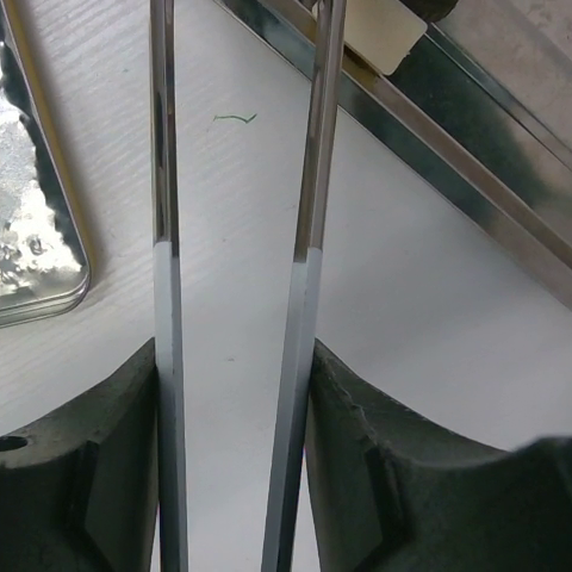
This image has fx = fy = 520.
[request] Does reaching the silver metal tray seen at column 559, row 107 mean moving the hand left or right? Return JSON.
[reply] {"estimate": "right"}
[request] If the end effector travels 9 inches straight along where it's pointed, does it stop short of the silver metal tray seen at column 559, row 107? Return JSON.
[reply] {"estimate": false}
